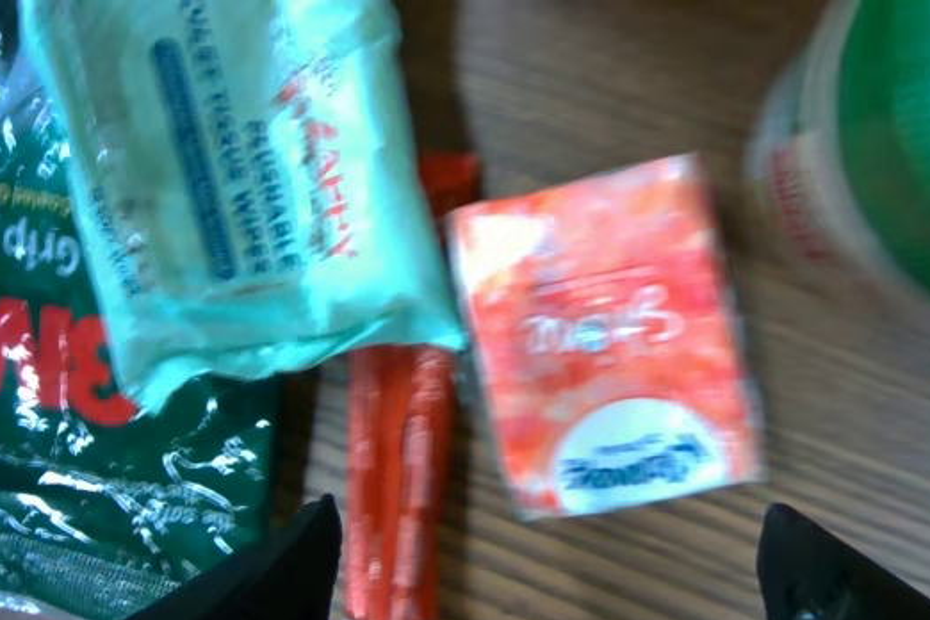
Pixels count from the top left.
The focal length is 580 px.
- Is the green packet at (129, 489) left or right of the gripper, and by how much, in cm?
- left 11.6 cm
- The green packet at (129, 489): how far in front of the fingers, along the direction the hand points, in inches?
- about 2.0 in
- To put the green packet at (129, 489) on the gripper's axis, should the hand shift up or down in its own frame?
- down
